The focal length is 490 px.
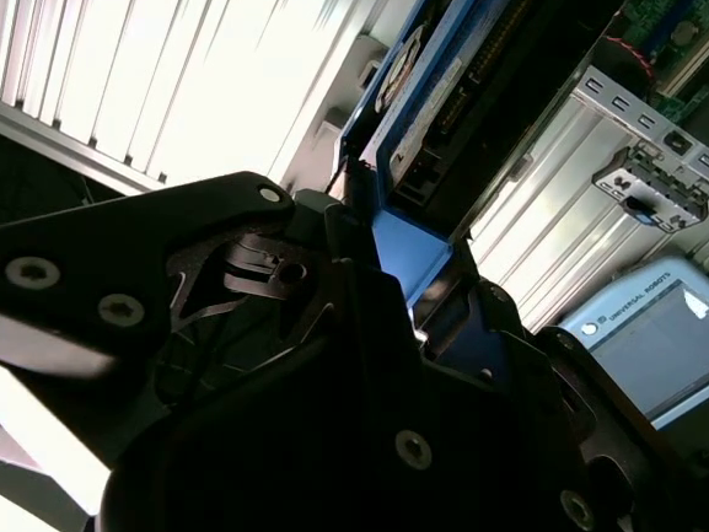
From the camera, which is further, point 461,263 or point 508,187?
point 508,187

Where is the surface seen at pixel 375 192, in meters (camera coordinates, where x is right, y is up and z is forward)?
(0.006, 0.020, 0.134)

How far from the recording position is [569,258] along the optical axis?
0.556 metres

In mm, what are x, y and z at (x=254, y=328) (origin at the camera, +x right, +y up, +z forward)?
(-313, -197, 1539)

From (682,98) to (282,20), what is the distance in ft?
1.237

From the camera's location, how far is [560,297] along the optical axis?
1.918ft

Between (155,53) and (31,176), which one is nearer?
(155,53)

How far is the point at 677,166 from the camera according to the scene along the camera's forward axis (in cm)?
36.5

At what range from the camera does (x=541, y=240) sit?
54.6 cm

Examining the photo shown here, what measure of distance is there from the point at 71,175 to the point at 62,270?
1.590 m

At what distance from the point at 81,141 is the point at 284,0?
0.870ft

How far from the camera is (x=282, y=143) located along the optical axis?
50.3 cm

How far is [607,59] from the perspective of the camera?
0.292 m

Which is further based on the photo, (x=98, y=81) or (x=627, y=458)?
(x=98, y=81)

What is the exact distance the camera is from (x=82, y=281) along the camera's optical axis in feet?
0.226

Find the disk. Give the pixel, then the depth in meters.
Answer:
(401, 248), 0.127 meters

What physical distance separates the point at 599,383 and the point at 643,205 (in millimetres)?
326

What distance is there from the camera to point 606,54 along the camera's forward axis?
291mm
